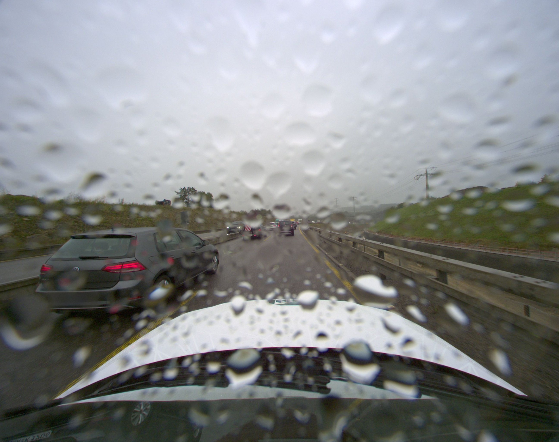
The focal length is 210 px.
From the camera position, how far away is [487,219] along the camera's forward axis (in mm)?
58179

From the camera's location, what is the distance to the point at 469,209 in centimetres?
7692

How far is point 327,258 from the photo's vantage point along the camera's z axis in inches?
328

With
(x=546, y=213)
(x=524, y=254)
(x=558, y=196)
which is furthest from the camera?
(x=558, y=196)

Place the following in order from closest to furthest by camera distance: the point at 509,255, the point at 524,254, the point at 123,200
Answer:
the point at 123,200
the point at 524,254
the point at 509,255

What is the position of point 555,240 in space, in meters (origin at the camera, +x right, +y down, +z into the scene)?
(47.91, 3.59, 36.77)

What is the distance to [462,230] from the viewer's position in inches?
2430

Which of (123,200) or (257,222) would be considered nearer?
(257,222)

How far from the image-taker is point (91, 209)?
25.9m

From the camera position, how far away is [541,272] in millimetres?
33986

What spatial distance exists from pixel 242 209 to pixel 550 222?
6141 centimetres

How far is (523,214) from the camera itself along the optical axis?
49298mm

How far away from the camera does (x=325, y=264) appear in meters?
7.33

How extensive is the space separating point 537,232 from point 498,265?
9.84m

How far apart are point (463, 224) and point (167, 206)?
83.1 m

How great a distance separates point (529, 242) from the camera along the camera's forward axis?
3973 cm

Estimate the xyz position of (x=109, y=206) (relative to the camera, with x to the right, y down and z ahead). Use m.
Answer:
(-21.88, -1.60, 26.38)

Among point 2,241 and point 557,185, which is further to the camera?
point 557,185

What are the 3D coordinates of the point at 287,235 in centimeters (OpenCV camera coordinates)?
(42, 158, 2129)

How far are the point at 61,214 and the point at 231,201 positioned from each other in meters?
18.5

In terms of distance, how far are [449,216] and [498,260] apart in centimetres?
4228

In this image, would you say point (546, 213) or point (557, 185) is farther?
point (557, 185)

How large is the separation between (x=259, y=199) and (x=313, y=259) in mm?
9951
